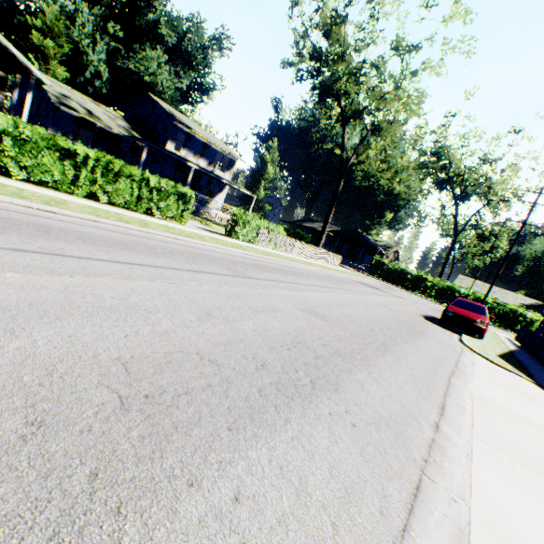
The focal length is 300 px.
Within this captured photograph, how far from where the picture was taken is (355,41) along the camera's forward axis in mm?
22955

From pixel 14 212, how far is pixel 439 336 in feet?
42.8

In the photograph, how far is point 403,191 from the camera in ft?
225

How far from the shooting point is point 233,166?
3894 cm

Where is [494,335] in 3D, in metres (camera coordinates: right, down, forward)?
(14.85, 4.29, 20.45)

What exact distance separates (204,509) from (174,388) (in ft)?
3.38

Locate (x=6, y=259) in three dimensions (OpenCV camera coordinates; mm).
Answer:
(-3305, -145, 3600)

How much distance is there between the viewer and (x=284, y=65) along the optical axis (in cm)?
3122

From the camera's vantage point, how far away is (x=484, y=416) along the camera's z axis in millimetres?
4565

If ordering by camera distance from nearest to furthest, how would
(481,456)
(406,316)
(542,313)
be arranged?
(481,456) < (406,316) < (542,313)

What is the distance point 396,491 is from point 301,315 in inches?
168

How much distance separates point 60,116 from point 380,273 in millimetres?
41721

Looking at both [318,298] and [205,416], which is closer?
[205,416]

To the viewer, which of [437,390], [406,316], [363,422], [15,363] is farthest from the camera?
[406,316]

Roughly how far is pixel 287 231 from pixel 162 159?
91.6 feet

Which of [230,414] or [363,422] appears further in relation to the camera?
[363,422]

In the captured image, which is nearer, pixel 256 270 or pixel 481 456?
pixel 481 456

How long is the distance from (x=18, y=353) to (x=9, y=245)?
2.83m

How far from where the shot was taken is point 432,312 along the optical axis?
21.7 meters

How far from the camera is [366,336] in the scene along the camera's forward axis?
22.4ft

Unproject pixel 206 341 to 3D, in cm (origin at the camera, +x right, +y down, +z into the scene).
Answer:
(-78, 84, 350)

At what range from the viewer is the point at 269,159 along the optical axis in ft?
210

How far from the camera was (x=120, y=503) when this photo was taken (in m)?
1.43
